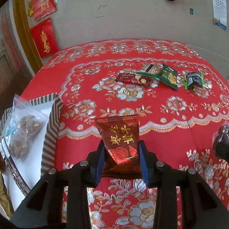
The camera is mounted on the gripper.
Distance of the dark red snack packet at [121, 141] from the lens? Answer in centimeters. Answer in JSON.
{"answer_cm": 10.9}
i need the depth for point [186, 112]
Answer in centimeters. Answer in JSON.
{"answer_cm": 18.9}
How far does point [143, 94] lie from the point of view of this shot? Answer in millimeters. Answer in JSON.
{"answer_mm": 227}
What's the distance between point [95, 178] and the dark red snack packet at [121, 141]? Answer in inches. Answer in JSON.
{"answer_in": 2.0}
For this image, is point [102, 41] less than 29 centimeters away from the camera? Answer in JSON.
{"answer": false}
